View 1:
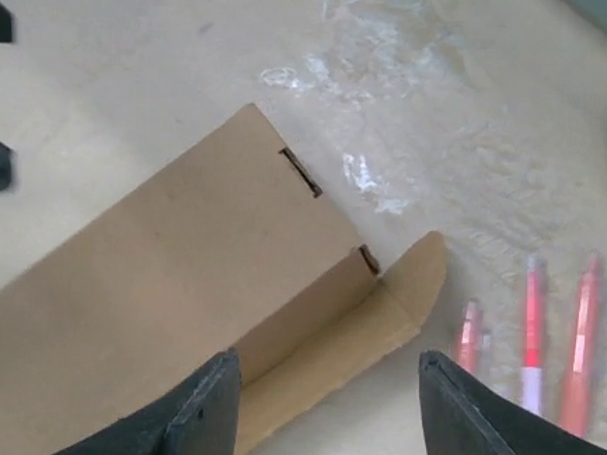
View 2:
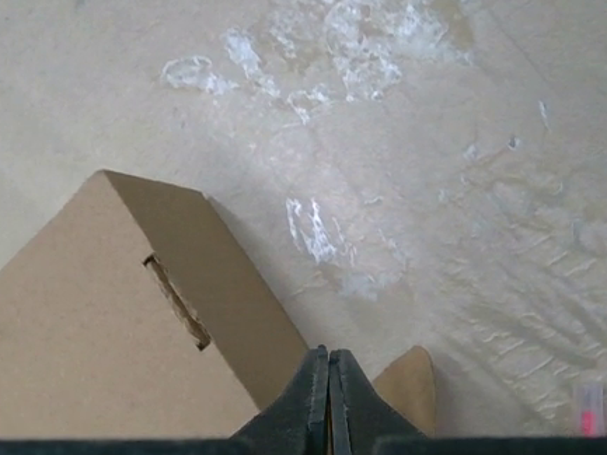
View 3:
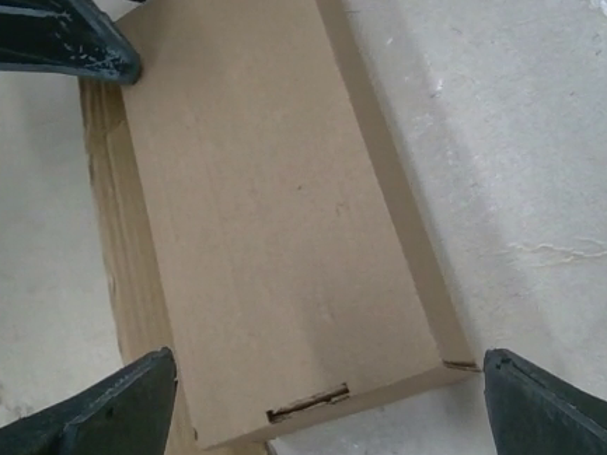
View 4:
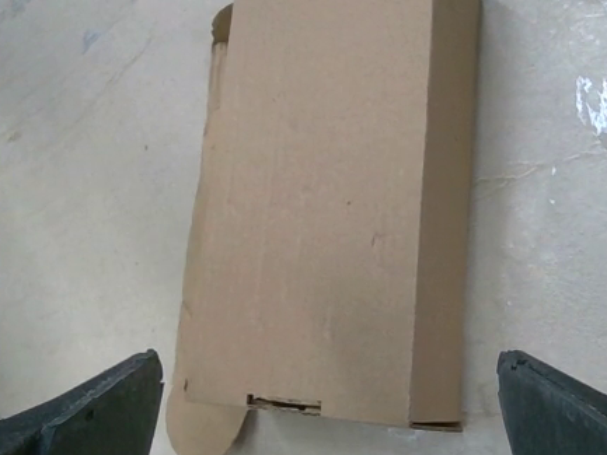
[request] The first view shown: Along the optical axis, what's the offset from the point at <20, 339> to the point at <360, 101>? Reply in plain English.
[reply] The difference in camera distance, the point at <360, 101> minus the point at <20, 339>, is 2.4 in.
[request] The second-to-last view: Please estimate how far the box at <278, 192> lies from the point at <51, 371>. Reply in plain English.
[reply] Straight-line distance, the box at <278, 192> to the point at <51, 371>: 7.0 in.
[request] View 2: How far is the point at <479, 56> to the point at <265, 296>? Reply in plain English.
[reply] In the real scene, the point at <479, 56> and the point at <265, 296> are separated by 4.1 in, point to point.
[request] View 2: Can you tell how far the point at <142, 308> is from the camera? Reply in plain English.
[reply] The depth of the point at <142, 308> is 6.5 in.
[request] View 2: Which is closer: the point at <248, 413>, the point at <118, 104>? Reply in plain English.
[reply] For the point at <248, 413> versus the point at <118, 104>, closer to the camera is the point at <248, 413>.
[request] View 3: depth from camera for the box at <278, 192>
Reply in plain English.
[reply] The camera sees the box at <278, 192> at a depth of 8.3 in.
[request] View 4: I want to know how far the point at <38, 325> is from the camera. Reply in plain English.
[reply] Looking through the camera, the point at <38, 325> is about 14.4 in away.
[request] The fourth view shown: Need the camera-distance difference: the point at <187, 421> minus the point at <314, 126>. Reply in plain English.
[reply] Measured from the camera, the point at <187, 421> sits behind the point at <314, 126> by 2.3 in.
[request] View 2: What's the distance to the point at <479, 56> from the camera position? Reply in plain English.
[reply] In camera coordinates, the point at <479, 56> has a depth of 7.7 in.
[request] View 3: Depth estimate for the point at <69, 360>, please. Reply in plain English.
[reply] The point at <69, 360> is at a depth of 12.1 in.
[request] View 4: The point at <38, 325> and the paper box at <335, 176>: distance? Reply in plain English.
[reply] The point at <38, 325> and the paper box at <335, 176> are 9.4 in apart.
